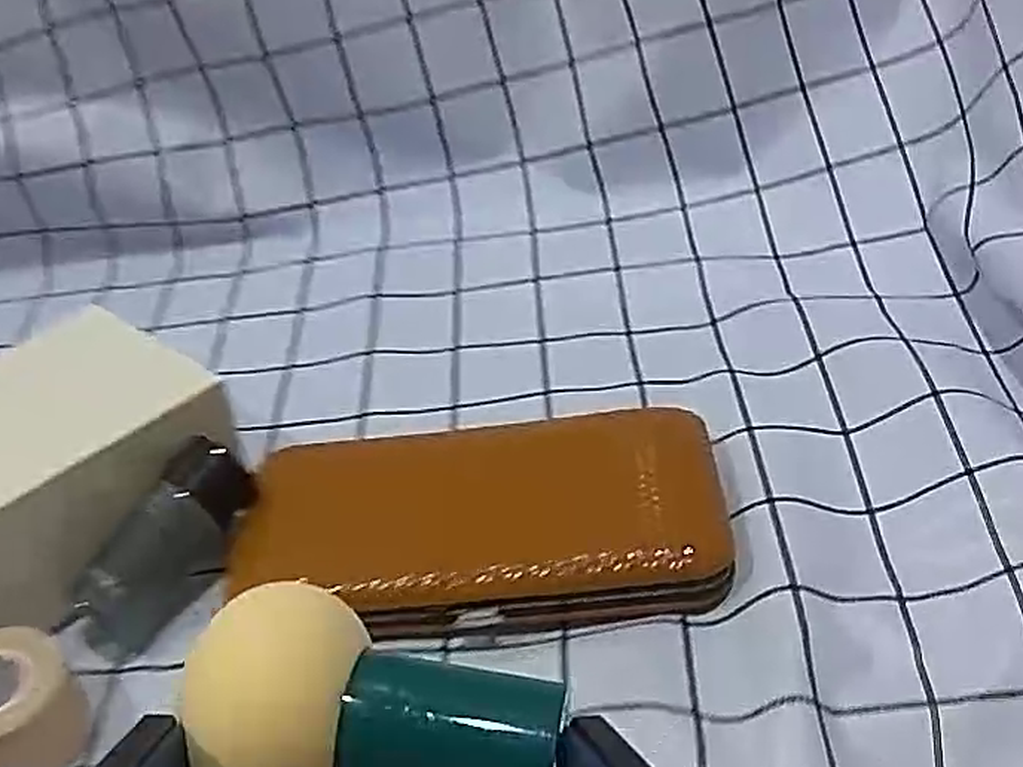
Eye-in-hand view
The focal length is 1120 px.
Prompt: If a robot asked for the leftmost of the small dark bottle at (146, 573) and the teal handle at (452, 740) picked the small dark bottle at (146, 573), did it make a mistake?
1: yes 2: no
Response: 2: no

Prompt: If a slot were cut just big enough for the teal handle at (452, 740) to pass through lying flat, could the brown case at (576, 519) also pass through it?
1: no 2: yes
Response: 1: no

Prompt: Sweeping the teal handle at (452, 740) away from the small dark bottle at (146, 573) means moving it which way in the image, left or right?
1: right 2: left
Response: 1: right

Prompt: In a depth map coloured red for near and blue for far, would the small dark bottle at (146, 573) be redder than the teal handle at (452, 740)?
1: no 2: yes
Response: 1: no

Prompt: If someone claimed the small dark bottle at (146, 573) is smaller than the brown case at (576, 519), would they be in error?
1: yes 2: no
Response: 2: no

